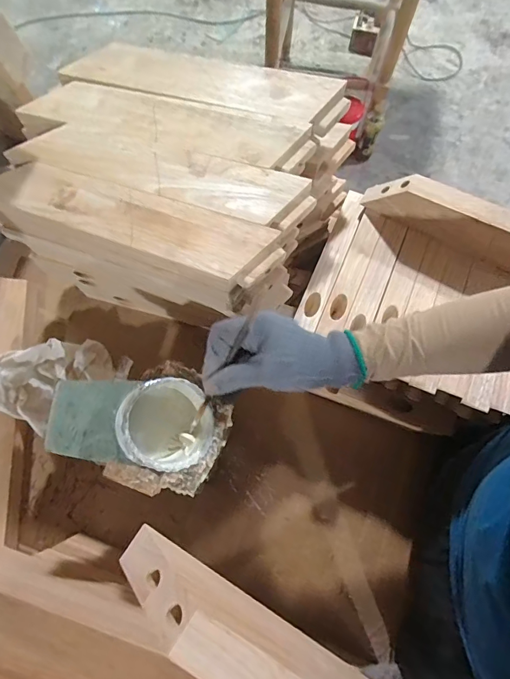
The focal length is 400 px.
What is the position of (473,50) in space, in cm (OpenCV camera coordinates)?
(95.8, -127.1, 174.5)

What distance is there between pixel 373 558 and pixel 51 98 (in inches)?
25.58

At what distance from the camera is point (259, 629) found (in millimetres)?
237

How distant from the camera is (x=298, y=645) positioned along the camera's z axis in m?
0.250

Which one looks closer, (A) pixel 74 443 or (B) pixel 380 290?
(A) pixel 74 443

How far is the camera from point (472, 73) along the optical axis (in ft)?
5.600

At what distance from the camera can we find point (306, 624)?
474mm

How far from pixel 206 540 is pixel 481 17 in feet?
8.084

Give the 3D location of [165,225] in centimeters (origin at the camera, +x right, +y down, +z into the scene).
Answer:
(-8.4, -10.8, 37.6)

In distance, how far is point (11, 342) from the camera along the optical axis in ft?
1.825

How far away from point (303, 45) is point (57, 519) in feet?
6.782

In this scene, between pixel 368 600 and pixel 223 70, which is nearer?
pixel 223 70

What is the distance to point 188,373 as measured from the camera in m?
0.421

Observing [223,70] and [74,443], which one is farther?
[223,70]

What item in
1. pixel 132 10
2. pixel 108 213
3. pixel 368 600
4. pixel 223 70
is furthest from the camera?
pixel 132 10

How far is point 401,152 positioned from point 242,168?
139.1 cm

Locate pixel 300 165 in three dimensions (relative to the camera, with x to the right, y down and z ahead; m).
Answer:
(0.048, -0.183, 0.418)

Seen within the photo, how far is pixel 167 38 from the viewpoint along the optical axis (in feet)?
5.913

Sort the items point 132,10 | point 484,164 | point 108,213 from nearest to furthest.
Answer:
point 108,213, point 484,164, point 132,10

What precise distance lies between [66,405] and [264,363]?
0.639ft

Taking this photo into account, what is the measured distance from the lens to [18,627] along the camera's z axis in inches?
13.04

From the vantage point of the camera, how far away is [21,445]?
527 mm

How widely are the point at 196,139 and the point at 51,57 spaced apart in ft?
6.687
